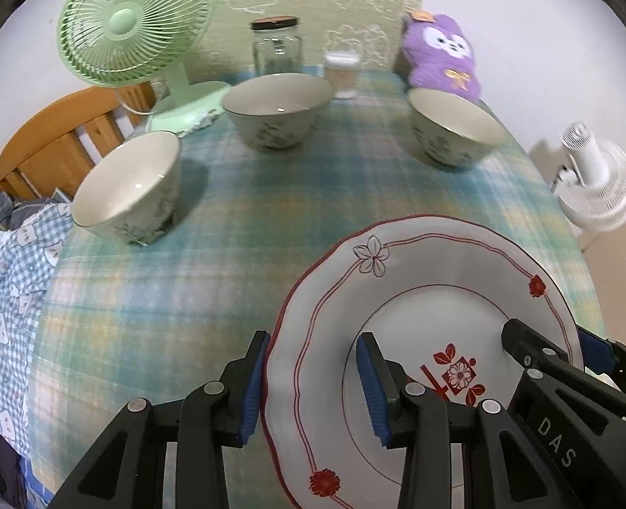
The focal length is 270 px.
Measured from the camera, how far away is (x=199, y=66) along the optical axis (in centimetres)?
40.9

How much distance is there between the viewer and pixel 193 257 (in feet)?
0.723

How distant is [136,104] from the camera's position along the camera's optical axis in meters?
0.418

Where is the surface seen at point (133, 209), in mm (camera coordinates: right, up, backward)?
(-135, 36, -164)

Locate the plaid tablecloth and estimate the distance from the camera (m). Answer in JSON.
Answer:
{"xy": [224, 270], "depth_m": 0.213}

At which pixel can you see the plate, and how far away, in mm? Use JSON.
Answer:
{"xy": [439, 270], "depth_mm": 137}

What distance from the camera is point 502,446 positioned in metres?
0.047

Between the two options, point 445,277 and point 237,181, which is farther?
point 237,181

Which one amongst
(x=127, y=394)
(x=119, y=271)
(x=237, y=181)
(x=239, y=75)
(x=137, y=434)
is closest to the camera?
(x=137, y=434)

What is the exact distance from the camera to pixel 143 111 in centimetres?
43.5

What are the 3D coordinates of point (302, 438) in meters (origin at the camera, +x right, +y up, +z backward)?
(-0.004, -0.071, -0.085)

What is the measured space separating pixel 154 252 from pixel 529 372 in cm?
28.4

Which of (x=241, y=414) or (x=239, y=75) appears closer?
(x=241, y=414)

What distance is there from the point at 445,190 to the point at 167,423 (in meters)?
0.304

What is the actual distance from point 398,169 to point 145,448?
0.310 meters

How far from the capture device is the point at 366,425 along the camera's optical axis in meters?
0.104

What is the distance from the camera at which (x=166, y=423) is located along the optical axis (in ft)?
0.198

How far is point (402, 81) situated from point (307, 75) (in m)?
0.264

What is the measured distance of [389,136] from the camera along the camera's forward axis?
31.5cm
